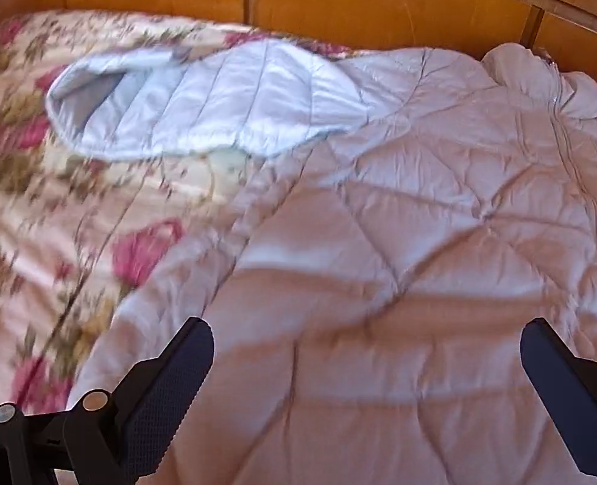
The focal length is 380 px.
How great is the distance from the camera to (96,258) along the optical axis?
22.9cm

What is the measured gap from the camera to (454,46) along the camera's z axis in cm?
42.8

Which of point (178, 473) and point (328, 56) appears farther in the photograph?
point (328, 56)

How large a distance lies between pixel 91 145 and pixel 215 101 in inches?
4.95

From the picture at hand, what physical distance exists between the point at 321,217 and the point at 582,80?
38.3 centimetres

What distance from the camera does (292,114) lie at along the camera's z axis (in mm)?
272

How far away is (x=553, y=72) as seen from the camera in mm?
323

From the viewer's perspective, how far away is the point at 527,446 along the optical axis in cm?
10.7

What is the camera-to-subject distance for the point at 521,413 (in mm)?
118

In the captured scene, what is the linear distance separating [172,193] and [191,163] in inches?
1.36

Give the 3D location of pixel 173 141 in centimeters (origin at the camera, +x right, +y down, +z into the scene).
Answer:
(-10.2, -7.7, 28.1)

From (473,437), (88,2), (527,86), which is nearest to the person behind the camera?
(473,437)

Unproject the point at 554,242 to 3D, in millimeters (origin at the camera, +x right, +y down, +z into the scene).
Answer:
(162, 2, 201)

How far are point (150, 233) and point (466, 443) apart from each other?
22.2cm

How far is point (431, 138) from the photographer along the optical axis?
0.910ft

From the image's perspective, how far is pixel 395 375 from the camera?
14.1 centimetres

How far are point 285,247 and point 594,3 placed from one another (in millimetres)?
512

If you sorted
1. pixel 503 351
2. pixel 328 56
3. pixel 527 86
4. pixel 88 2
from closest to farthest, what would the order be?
pixel 503 351 → pixel 527 86 → pixel 328 56 → pixel 88 2

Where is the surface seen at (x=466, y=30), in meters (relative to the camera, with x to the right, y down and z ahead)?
(0.214, -0.284, 0.408)

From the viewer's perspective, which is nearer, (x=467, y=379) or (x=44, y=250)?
(x=467, y=379)

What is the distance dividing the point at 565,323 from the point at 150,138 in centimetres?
31.8

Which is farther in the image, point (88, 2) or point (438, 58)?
point (88, 2)

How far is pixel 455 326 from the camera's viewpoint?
158 mm
